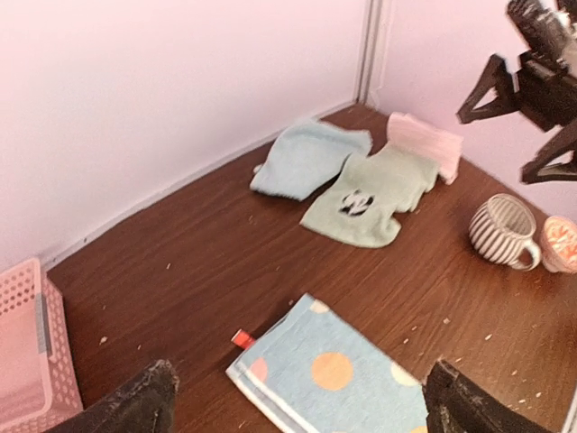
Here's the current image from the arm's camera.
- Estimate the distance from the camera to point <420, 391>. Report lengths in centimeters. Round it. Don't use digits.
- Twenty-eight centimetres.
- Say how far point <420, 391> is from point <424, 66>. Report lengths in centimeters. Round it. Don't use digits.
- Sixty-nine centimetres.
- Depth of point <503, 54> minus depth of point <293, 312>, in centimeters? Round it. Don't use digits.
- Thirteen centimetres.
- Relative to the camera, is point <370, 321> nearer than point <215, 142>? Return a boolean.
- True
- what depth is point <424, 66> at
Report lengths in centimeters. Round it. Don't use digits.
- Sixty-three centimetres.
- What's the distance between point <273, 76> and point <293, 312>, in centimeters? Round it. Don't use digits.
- Forty-five centimetres.
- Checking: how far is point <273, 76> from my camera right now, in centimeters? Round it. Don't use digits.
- Fifty-five centimetres.
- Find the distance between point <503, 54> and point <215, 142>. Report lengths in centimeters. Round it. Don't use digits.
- Sixty-three centimetres.
